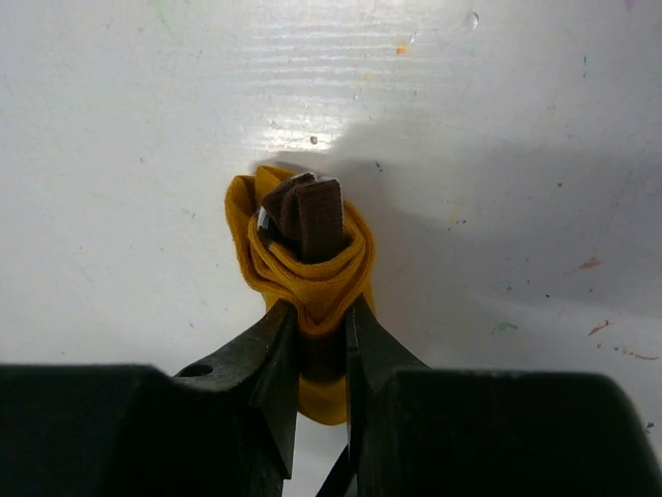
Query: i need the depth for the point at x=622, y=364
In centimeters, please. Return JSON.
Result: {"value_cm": 14.8}
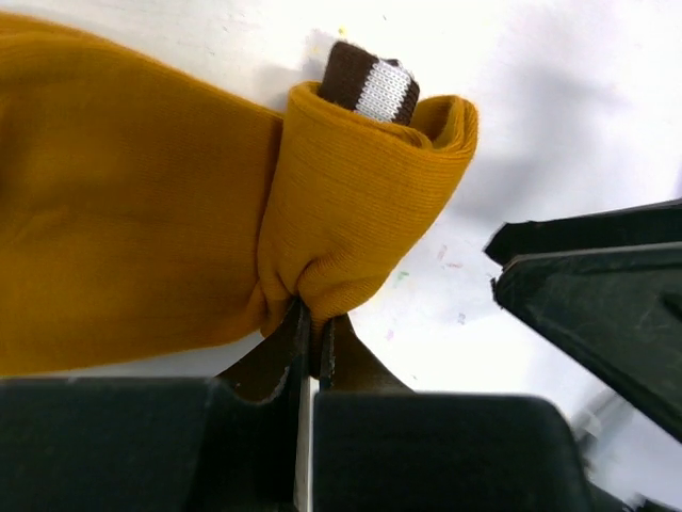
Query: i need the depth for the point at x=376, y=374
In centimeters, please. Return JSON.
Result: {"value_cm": 8.2}
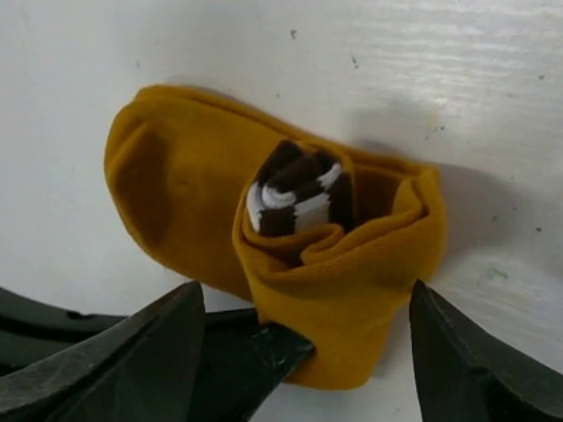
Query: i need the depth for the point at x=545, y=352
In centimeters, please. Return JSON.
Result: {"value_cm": 16.5}
